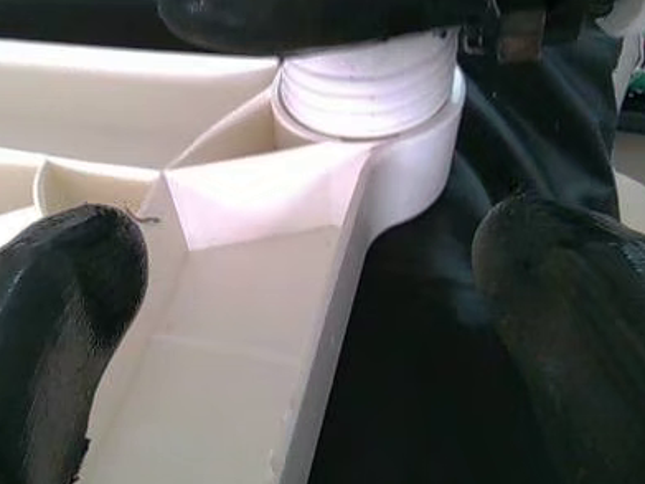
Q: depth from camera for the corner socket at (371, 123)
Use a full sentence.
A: The corner socket at (371, 123) lies at roughly 0.18 meters from the camera.
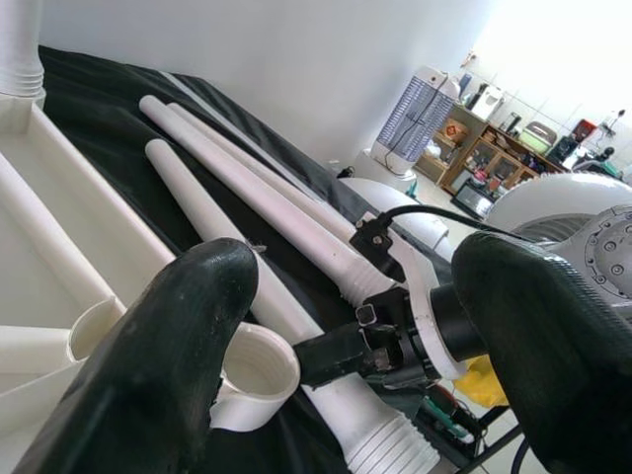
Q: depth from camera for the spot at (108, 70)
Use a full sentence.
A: The spot at (108, 70) lies at roughly 0.55 meters from the camera.
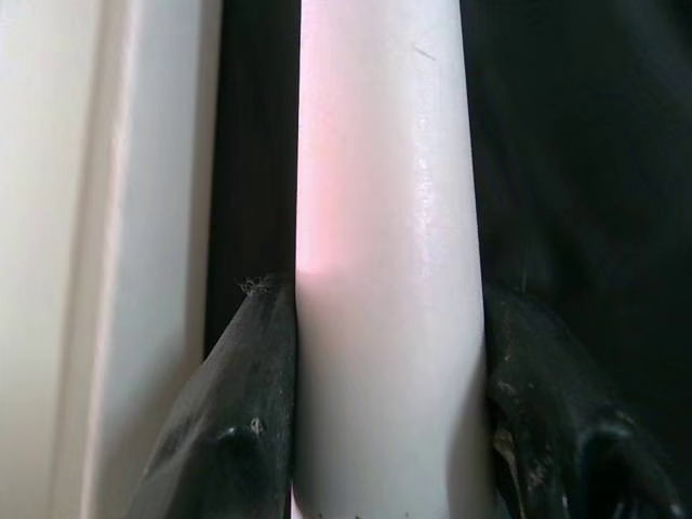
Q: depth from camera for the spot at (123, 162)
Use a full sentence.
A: The spot at (123, 162) lies at roughly 0.09 meters from the camera.
